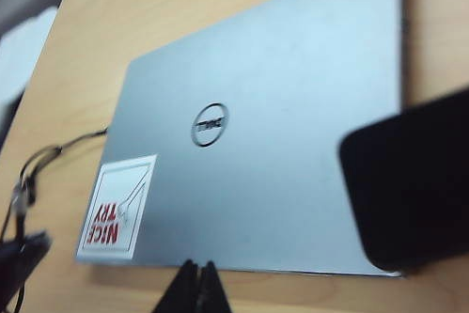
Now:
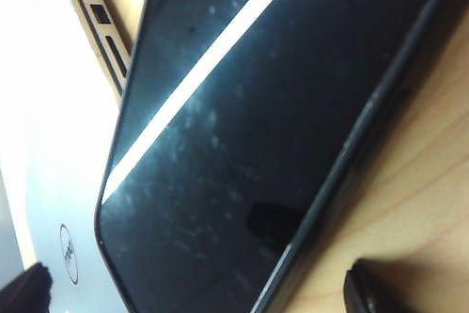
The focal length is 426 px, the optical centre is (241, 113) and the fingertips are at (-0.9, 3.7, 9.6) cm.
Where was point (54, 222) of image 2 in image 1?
[197, 99]
